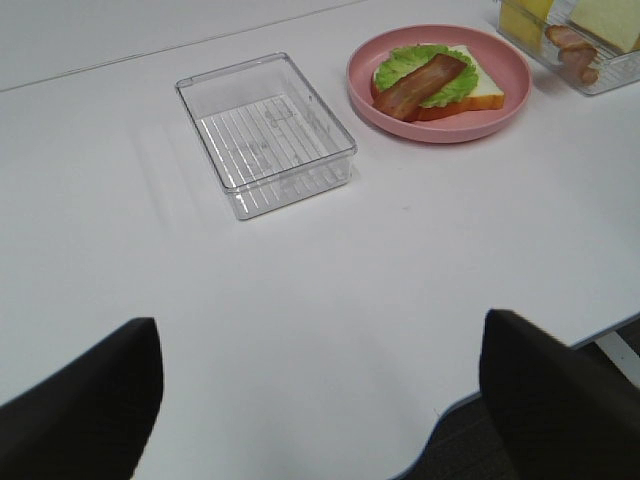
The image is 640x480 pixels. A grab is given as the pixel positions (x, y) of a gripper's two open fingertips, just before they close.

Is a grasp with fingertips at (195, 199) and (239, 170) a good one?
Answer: Yes

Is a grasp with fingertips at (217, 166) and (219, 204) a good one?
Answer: No

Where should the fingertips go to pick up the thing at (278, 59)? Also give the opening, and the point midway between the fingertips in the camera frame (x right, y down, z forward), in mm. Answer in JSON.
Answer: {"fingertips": [[294, 123], [330, 103]], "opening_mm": 52, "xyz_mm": [-6, -115, 541]}

